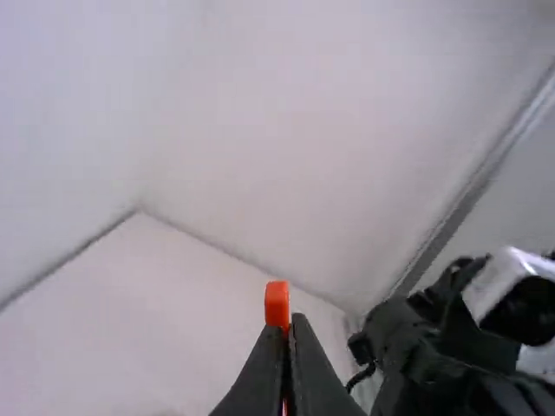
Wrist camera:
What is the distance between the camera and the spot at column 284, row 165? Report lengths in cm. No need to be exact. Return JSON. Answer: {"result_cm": 93}
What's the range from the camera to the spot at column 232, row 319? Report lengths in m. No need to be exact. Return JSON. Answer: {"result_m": 0.76}
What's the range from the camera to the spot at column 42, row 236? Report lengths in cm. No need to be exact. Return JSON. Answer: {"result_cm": 57}
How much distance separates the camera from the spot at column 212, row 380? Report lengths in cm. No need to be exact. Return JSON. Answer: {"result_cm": 59}
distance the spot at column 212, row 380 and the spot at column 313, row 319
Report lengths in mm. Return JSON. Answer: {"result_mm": 385}
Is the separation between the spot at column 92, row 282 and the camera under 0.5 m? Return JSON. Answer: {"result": false}
